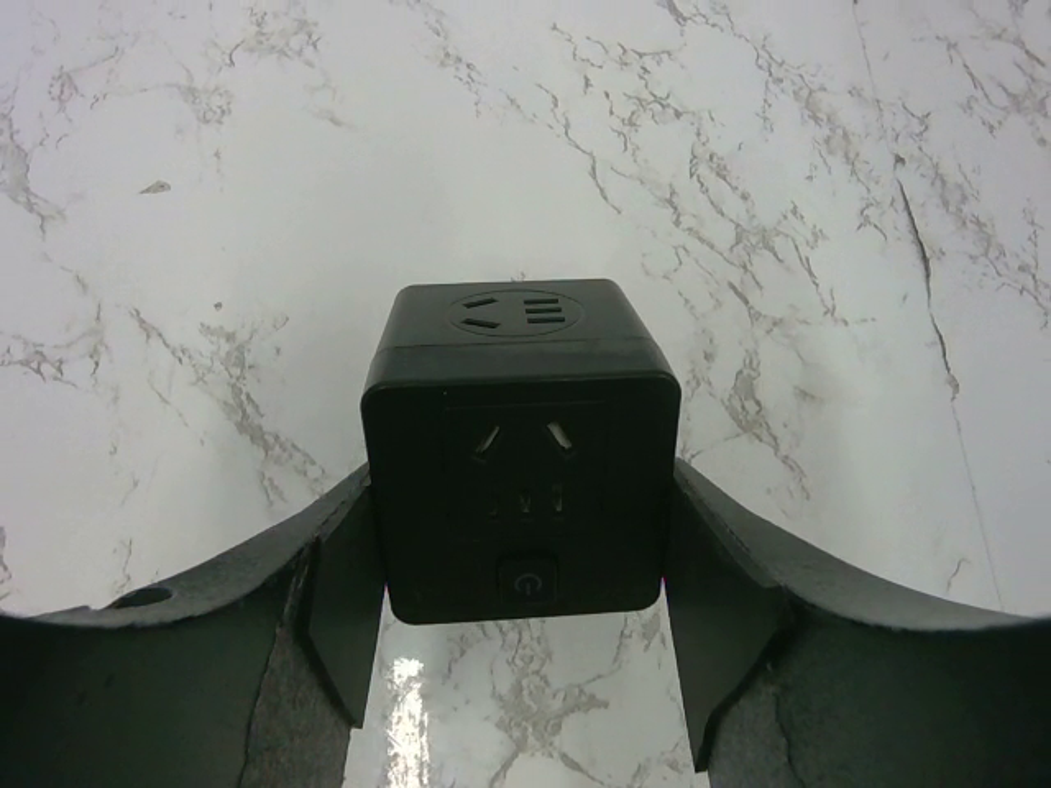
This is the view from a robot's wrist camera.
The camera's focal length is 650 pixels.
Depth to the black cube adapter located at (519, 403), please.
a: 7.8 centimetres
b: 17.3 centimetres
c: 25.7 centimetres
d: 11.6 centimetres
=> d: 11.6 centimetres
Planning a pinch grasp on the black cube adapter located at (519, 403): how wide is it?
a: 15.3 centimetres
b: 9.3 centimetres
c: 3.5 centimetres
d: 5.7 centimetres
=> d: 5.7 centimetres
